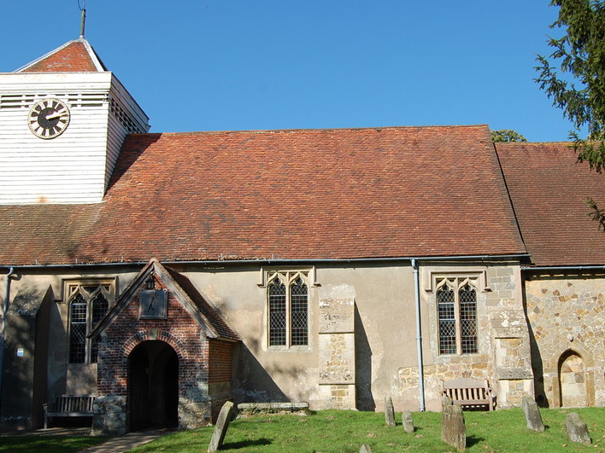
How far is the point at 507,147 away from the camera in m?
25.7

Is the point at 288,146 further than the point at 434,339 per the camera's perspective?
Yes

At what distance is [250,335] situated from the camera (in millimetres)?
20415

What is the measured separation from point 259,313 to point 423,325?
505cm

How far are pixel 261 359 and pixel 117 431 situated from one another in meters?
4.79

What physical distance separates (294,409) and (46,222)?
11.0m

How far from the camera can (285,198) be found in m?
22.9

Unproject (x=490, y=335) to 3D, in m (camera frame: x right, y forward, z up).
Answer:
(5.75, 20.04, -3.34)

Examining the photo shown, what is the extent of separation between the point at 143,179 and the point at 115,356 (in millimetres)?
8468

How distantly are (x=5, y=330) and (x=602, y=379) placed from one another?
1847 centimetres

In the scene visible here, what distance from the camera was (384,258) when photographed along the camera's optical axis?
66.5 ft

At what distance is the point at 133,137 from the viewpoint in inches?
1051

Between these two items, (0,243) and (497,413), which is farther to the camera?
(0,243)

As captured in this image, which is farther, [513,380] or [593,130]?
[513,380]

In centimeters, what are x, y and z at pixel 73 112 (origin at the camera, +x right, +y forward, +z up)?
(-835, 2505, 417)

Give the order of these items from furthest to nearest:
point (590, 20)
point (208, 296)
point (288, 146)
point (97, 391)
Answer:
point (288, 146) → point (208, 296) → point (97, 391) → point (590, 20)

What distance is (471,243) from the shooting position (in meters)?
20.6

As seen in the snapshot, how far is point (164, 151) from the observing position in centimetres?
2574

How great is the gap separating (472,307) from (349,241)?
172 inches

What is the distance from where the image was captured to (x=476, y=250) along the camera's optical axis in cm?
2036

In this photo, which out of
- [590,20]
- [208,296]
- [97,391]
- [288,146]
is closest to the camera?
[590,20]

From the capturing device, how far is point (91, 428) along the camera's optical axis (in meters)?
18.1

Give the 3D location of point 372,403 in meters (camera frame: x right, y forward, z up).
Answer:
(2.12, 19.87, -5.35)
